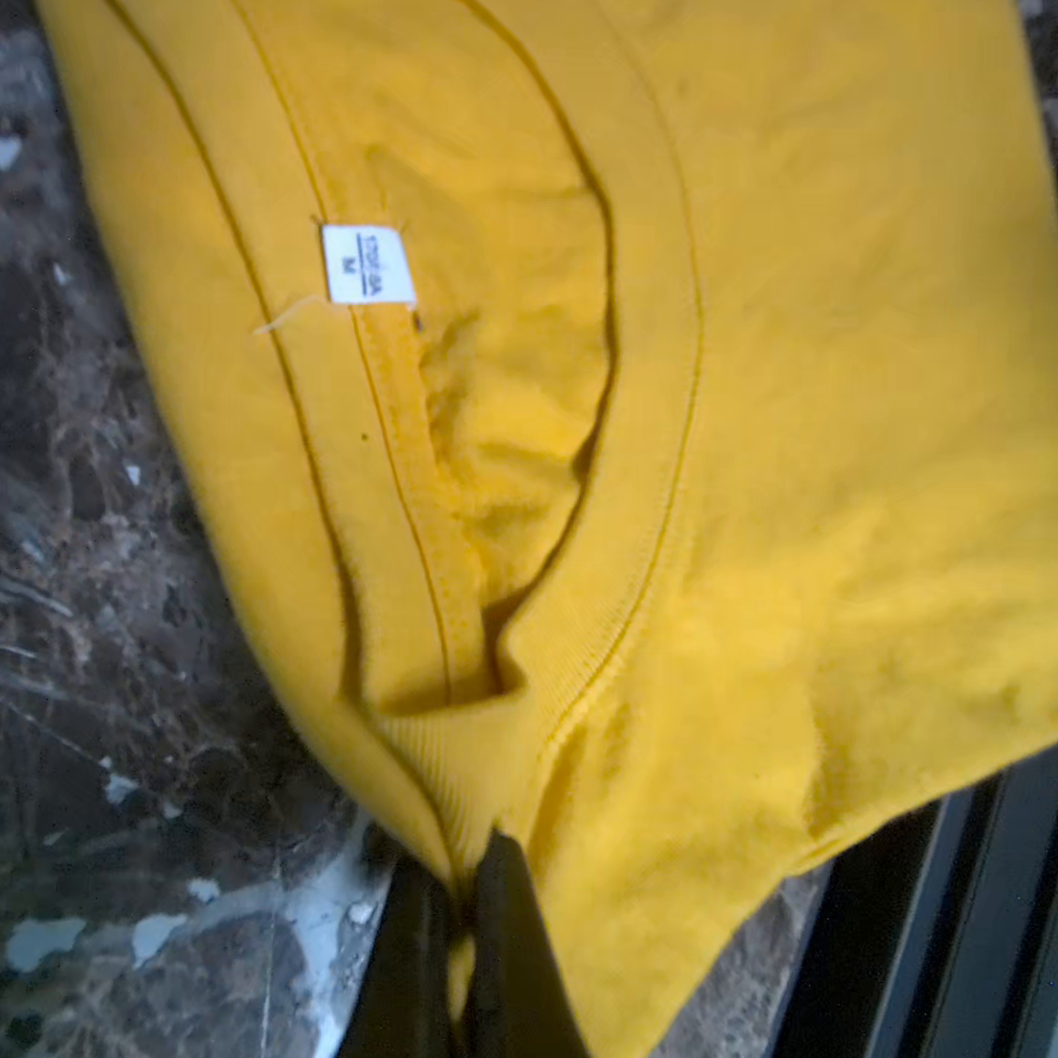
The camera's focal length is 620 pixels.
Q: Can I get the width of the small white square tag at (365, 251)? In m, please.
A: 0.015 m
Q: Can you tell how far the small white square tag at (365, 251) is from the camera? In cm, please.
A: 11.5 cm
